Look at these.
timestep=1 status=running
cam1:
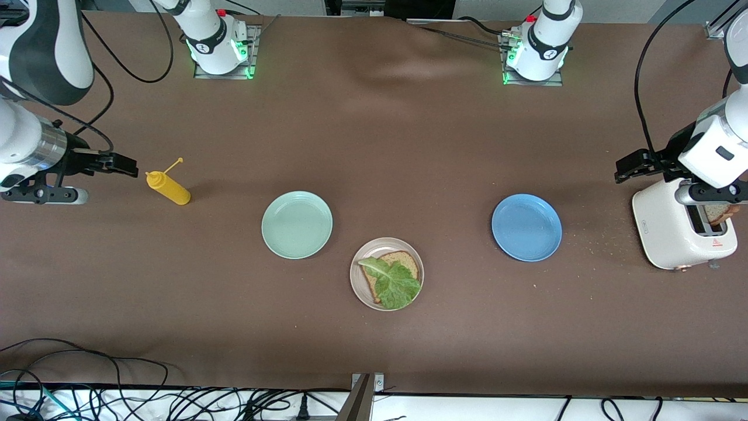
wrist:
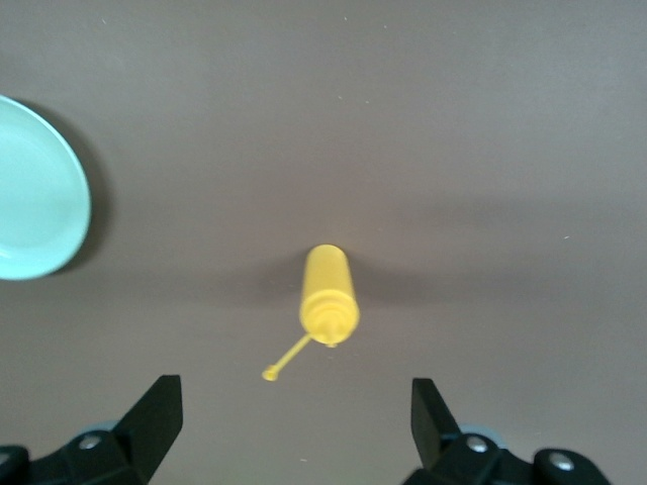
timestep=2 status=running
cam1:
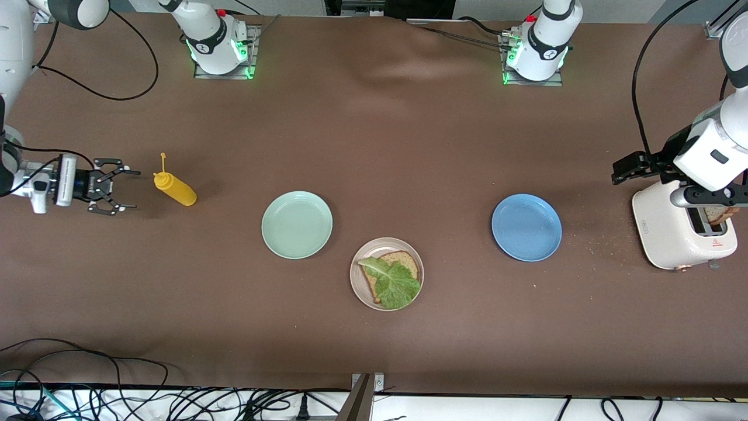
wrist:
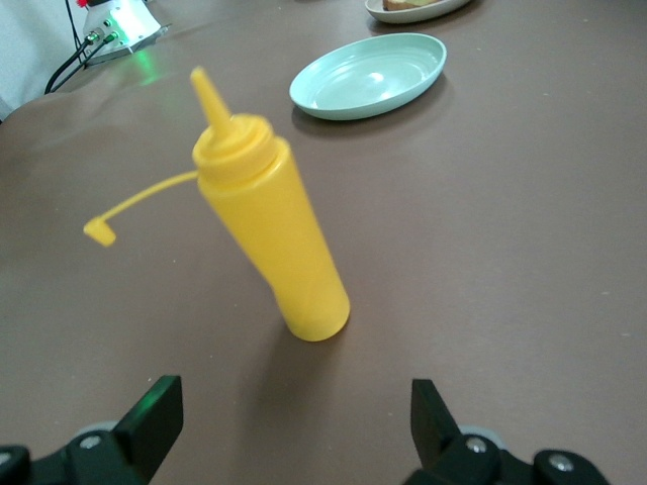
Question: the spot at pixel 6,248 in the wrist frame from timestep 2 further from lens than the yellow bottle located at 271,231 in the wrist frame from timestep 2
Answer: Yep

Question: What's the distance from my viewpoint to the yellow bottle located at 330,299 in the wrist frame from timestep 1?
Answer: 32.2 cm

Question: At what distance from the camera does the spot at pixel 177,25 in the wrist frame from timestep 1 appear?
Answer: 38.3 cm

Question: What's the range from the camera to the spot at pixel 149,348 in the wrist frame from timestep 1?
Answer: 49.2 cm

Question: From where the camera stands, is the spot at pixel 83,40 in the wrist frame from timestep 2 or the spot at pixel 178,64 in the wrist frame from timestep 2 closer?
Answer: The spot at pixel 178,64 in the wrist frame from timestep 2

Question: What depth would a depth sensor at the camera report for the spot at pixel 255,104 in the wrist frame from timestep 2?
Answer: 57.2 cm

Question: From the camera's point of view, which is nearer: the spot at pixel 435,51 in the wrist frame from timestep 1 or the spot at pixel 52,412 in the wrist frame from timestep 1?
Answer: The spot at pixel 435,51 in the wrist frame from timestep 1

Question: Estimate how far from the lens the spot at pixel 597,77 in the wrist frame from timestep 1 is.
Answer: 40.0 cm

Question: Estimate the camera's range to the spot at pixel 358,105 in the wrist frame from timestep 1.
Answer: 40.7 cm

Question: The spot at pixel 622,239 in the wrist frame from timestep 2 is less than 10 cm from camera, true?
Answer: Nope

